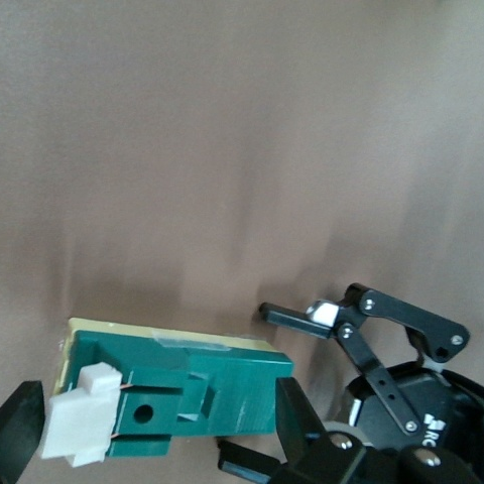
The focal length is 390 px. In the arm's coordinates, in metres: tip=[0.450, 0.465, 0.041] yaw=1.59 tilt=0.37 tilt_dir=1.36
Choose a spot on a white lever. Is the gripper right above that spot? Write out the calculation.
White lever: pixel (79, 417)
Going straight down, the gripper lands at: (161, 385)
Offset right in the image ~ -0.035 m
Offset up in the image ~ -0.001 m
Image right, in the arm's axes = (cos(yaw), sin(yaw)) = (cos(1.59), sin(1.59)) = (-0.019, 1.000)
Image up, in the arm's axes = (-sin(yaw), cos(yaw)) = (-1.000, -0.019)
Move = offset right * image right + offset up * image up = -0.035 * (-0.019, 1.000) + (-0.001) * (-1.000, -0.019) = (0.002, -0.035) m
Target = tip + move = (0.450, 0.465) + (0.002, -0.035) = (0.452, 0.430) m
Length of the move = sqrt(0.002**2 + (-0.035)**2) = 0.035 m
Lined up (within 0.02 m)? 0.035 >= 0.02, so no
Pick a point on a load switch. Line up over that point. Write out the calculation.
Load switch: pixel (185, 404)
Going straight down, the gripper lands at: (161, 385)
Offset right in the image ~ 0.014 m
Offset up in the image ~ -0.019 m
Image right, in the arm's axes = (cos(yaw), sin(yaw)) = (cos(1.59), sin(1.59)) = (-0.019, 1.000)
Image up, in the arm's axes = (-sin(yaw), cos(yaw)) = (-1.000, -0.019)
Move = offset right * image right + offset up * image up = 0.014 * (-0.019, 1.000) + (-0.019) * (-1.000, -0.019) = (0.019, 0.014) m
Target = tip + move = (0.450, 0.465) + (0.019, 0.014) = (0.469, 0.479) m
Length of the move = sqrt(0.019**2 + 0.014**2) = 0.024 m
Lined up before the move (within 0.02 m)? 0.024 >= 0.02, so no
